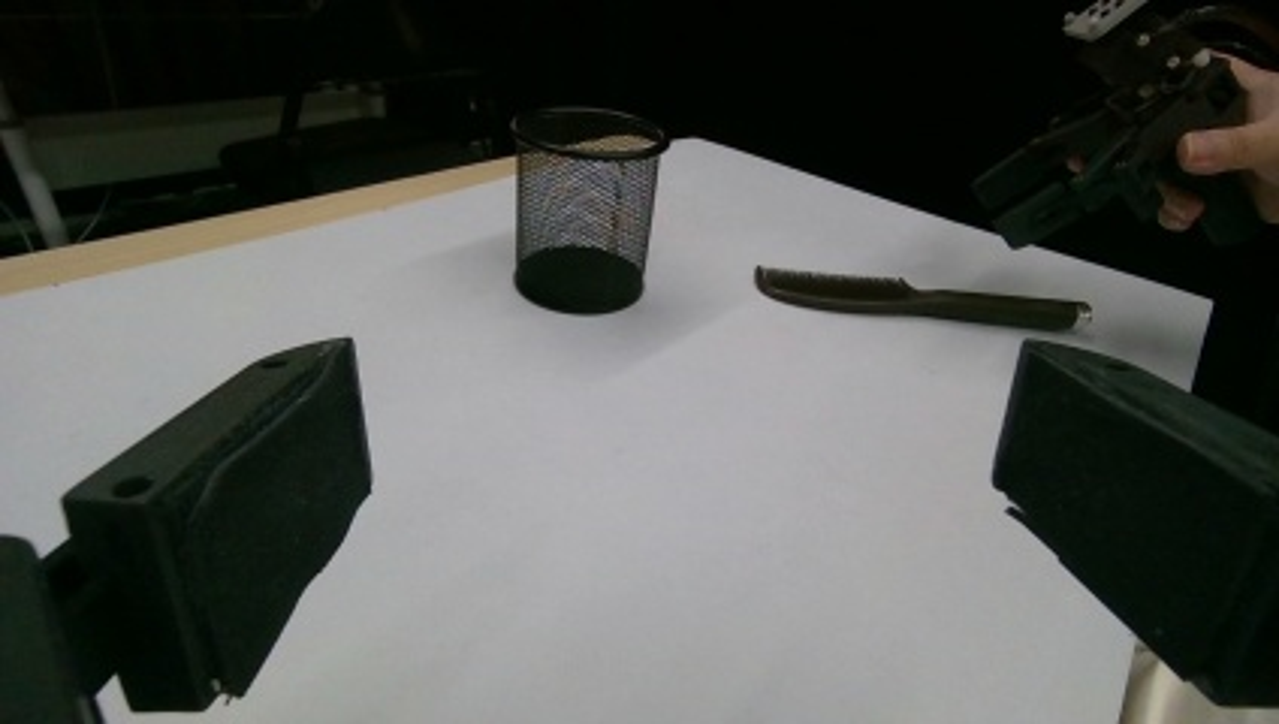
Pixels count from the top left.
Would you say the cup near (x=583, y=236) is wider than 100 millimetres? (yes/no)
no
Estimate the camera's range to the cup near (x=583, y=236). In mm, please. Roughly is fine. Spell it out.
three hundred sixty-five millimetres
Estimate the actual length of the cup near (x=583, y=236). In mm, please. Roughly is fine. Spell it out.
one hundred twenty-six millimetres
